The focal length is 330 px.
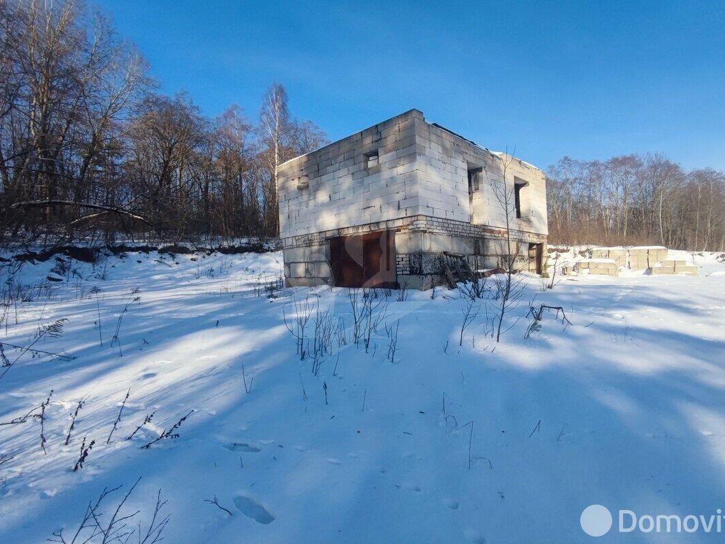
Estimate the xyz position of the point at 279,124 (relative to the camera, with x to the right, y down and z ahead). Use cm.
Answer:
(-499, -886, 1929)

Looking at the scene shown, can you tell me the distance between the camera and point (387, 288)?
770 cm

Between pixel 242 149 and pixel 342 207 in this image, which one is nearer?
pixel 342 207

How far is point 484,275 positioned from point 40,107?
15.7 metres

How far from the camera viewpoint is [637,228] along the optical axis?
33.6 m

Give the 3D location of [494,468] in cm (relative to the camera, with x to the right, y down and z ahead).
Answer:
(64, 96, 162)

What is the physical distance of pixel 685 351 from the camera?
3014 millimetres

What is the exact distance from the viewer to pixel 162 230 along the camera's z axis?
46.5 ft

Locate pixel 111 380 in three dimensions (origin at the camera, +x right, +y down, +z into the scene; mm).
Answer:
(-1901, 818, 2385)

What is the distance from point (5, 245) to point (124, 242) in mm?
4587

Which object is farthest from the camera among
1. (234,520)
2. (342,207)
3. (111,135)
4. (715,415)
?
(111,135)

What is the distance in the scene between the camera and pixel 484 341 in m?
3.31

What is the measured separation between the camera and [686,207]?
3327 cm

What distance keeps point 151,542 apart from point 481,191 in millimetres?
10089

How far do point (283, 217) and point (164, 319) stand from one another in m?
6.19

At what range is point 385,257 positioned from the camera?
802 cm

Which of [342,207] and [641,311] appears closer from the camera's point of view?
[641,311]

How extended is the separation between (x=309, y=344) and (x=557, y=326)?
113 inches

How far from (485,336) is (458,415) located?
156 cm

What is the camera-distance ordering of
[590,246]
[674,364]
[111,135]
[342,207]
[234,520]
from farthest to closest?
[590,246] → [111,135] → [342,207] → [674,364] → [234,520]

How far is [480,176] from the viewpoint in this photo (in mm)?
9731

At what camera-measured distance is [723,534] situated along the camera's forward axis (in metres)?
1.31

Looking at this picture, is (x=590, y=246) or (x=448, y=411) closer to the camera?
(x=448, y=411)
